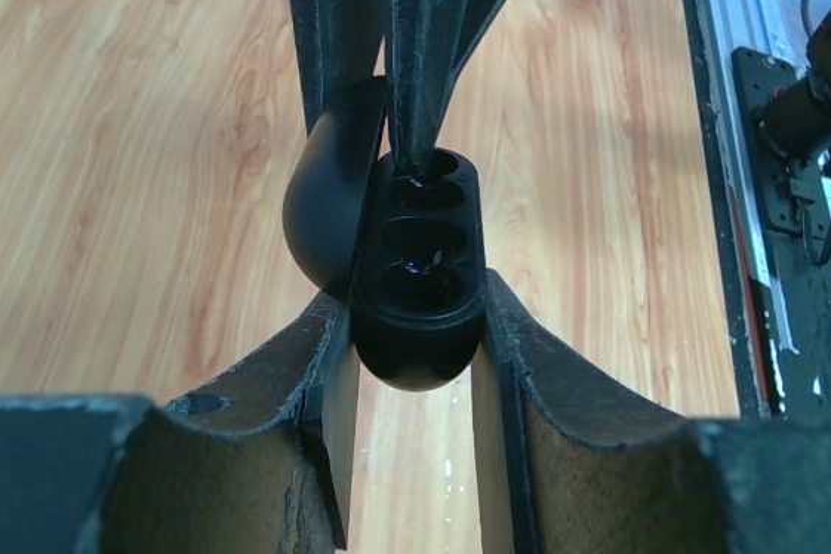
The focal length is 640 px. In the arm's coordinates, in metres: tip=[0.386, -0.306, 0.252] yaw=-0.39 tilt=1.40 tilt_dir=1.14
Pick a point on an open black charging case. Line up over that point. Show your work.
Open black charging case: pixel (422, 273)
Going straight down, the gripper lands at: (418, 279)
Gap right in the picture ~ -0.006 m
Gap up in the picture ~ -0.009 m
Picture right, in the arm's axes = (cos(yaw), sin(yaw)) = (cos(-0.39), sin(-0.39)) = (0.925, -0.380)
Picture up, in the arm's axes = (-sin(yaw), cos(yaw)) = (0.380, 0.925)
Move = gap right * picture right + gap up * picture up = -0.006 * (0.925, -0.380) + (-0.009) * (0.380, 0.925) = (-0.009, -0.006) m
New position = tip + move = (0.386, -0.306) + (-0.009, -0.006) = (0.377, -0.312) m
Length of the move = sqrt((-0.009)**2 + (-0.006)**2) = 0.011 m
Lined up before moving (within 0.02 m)? 0.011 < 0.02, so yes
